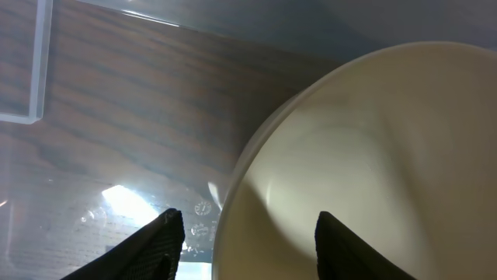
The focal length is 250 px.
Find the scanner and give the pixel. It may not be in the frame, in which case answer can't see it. can't see it
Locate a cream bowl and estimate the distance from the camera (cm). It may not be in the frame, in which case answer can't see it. (373, 155), 17.3 centimeters
